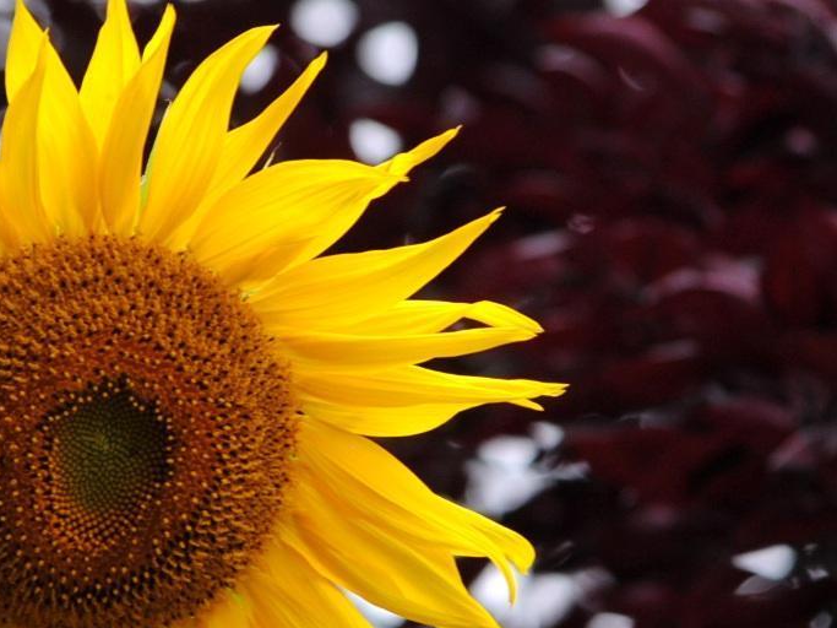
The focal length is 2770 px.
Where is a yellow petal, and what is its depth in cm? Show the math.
Pixel: (293, 212)
Edges: (195, 253), (457, 129)
Span in pixels = √((457 − 195)² + (253 − 129)²) = 290 px
Real span ≈ 6.9 cm
Distance = focal length × real span / span in pixels = 2770 × 6.9 / 290 = 65.9 cm
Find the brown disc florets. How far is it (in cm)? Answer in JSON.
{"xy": [90, 438], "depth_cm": 69.4}
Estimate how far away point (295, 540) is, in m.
0.687
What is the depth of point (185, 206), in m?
0.660
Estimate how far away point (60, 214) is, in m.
0.656
